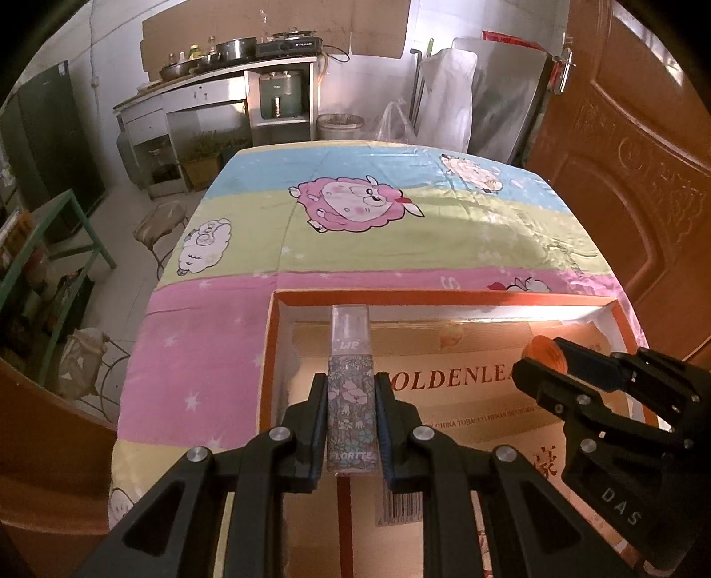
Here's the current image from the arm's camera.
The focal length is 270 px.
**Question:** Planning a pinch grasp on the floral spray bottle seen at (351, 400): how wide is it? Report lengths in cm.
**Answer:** 1.9 centimeters.

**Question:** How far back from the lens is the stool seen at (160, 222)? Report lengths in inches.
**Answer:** 31.7 inches.

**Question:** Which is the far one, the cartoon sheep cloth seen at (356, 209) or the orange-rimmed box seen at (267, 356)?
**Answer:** The cartoon sheep cloth.

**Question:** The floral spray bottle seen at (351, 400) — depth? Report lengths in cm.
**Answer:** 10.3 centimeters.

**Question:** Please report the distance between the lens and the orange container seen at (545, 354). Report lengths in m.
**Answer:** 0.124 meters.

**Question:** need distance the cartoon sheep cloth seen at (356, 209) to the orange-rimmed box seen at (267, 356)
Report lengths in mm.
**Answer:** 177 millimeters.

